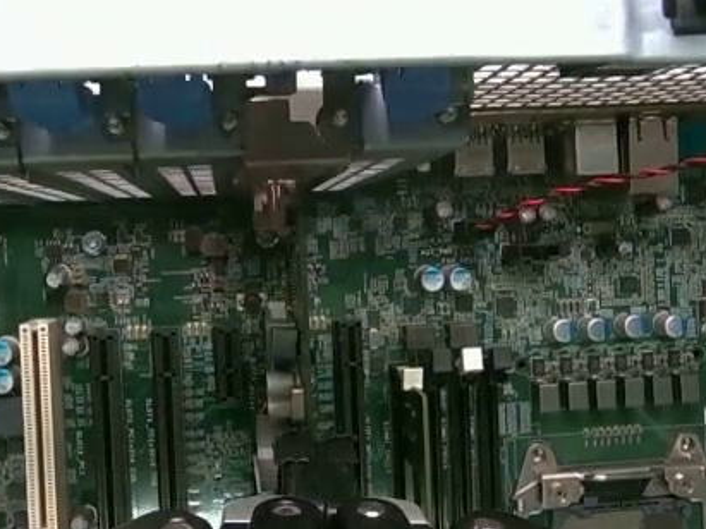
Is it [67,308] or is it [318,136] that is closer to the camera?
[318,136]

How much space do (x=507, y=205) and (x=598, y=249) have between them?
3.8cm

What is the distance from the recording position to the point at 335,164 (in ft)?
0.438

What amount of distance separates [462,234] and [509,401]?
0.200 feet

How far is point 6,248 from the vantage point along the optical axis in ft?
0.703

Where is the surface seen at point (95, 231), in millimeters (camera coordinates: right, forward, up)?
(-87, 219, 11)

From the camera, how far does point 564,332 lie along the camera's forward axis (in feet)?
0.791

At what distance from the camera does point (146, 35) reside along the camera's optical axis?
78 mm

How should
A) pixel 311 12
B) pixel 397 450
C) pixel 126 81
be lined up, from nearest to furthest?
1. pixel 311 12
2. pixel 126 81
3. pixel 397 450

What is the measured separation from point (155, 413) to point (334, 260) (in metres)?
0.080

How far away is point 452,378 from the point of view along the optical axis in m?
0.234

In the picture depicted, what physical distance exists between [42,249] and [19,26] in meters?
0.157

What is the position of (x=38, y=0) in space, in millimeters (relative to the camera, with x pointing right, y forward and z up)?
(-37, 76, 31)

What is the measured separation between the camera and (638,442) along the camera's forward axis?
0.838 feet

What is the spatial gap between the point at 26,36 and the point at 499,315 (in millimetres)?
197

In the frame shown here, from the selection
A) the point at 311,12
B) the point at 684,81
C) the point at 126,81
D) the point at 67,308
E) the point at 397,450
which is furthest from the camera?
the point at 397,450

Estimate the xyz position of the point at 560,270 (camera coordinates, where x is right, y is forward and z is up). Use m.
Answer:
(0.073, 0.249, -0.002)

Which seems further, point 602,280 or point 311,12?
point 602,280

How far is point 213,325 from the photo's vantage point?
22.7cm

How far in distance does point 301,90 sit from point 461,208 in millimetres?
127

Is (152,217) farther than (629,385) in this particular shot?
No

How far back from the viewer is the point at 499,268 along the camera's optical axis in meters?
0.245

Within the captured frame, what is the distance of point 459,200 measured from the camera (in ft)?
0.785
